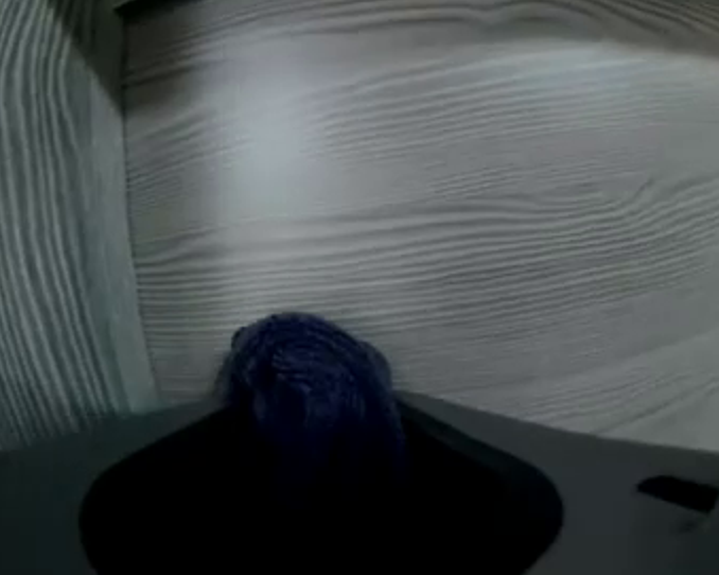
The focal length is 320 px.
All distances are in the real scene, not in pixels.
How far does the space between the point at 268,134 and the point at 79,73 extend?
0.237ft

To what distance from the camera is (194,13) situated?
81mm

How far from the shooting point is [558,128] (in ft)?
0.299

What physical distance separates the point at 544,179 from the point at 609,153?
30 mm

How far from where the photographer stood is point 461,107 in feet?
0.297

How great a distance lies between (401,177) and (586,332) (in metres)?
0.086

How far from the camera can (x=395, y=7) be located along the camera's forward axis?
82mm

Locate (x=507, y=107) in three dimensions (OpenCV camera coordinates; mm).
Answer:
(50, -57, 90)

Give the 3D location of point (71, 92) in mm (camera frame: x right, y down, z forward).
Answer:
(-94, -60, 67)

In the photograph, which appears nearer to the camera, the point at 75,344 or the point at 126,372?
the point at 75,344

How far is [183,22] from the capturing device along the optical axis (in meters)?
0.082

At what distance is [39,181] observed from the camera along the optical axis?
0.202 ft

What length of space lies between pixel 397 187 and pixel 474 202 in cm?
2.5

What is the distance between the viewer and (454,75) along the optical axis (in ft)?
0.289

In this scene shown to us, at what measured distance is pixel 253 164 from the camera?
95mm

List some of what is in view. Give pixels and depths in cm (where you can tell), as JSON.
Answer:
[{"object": "wood-grain shelf", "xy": [495, 217], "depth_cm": 9.8}, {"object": "bunched dark-blue cloth", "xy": [306, 370]}]
